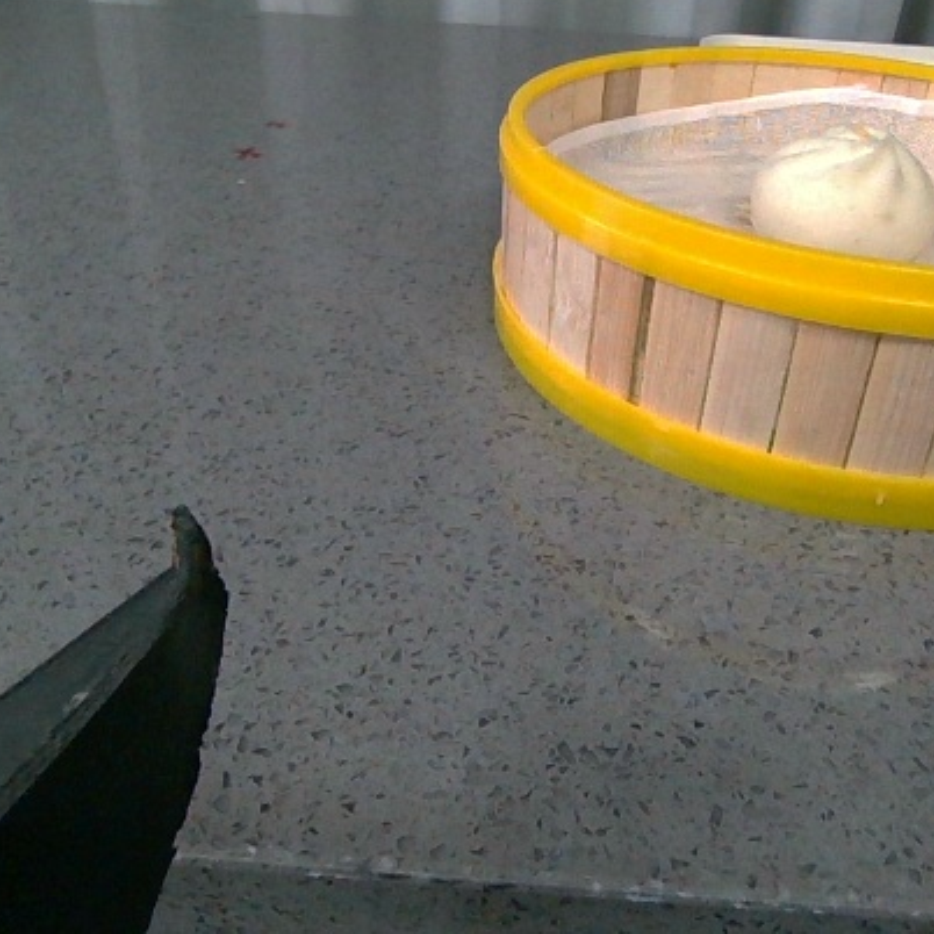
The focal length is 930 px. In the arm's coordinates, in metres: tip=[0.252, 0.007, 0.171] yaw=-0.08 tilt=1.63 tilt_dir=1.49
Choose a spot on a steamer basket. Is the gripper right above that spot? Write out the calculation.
Steamer basket: at (823, 379)
Spot straight below the gripper: below the image
Offset right in the image: about 0.063 m
Offset up in the image: about 0.108 m
Image right, in the arm's axes = (cos(yaw), sin(yaw)) = (cos(-0.08), sin(-0.08)) = (0.997, -0.080)
Image up, in the arm's axes = (-sin(yaw), cos(yaw)) = (0.080, 0.997)
Move = offset right * image right + offset up * image up = 0.063 * (0.997, -0.080) + 0.108 * (0.080, 0.997) = (0.071, 0.103) m
New position = tip + move = (0.252, 0.007) + (0.071, 0.103) = (0.323, 0.110) m
Distance to move = sqrt(0.071^2 + 0.103^2) = 0.125 m
Lined up (within 0.02 m)? 0.125 >= 0.02, so no
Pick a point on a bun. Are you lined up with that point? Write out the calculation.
Bun: at (846, 198)
Spot straight below the gripper: below the image
Offset right in the image: about 0.090 m
Offset up in the image: about 0.189 m
Image right, in the arm's axes = (cos(yaw), sin(yaw)) = (cos(-0.08), sin(-0.08)) = (0.997, -0.080)
Image up, in the arm's axes = (-sin(yaw), cos(yaw)) = (0.080, 0.997)
Move = offset right * image right + offset up * image up = 0.090 * (0.997, -0.080) + 0.189 * (0.080, 0.997) = (0.105, 0.181) m
New position = tip + move = (0.252, 0.007) + (0.105, 0.181) = (0.357, 0.188) m
Distance to move = sqrt(0.105^2 + 0.181^2) = 0.209 m
Lined up (within 0.02 m)? 0.209 >= 0.02, so no
